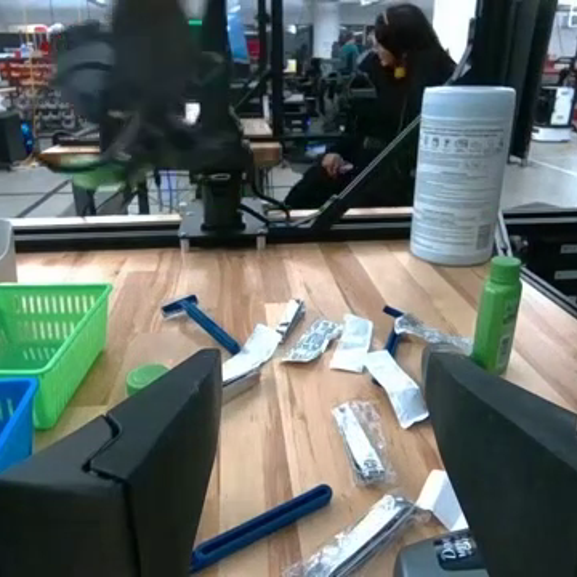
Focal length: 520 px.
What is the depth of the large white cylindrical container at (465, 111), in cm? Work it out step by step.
Real span: about 10.6 cm
Opposite edges: (416, 169), (502, 179)
Apparent span = sqrt((502 - 416)^2 + (179 - 169)^2) = 87 px
Distance from the camera = focal length * real span / apparent span = 520 * 10.6 / 87 = 63.4 cm
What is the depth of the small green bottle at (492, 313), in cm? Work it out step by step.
Real span: about 2.9 cm
Opposite edges: (478, 311), (516, 317)
Apparent span = sqrt((516 - 478)^2 + (317 - 311)^2) = 38 px
Distance from the camera = focal length * real span / apparent span = 520 * 2.9 / 38 = 39.7 cm
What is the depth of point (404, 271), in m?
0.641
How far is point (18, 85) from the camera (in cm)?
423.3
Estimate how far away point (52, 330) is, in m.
0.483
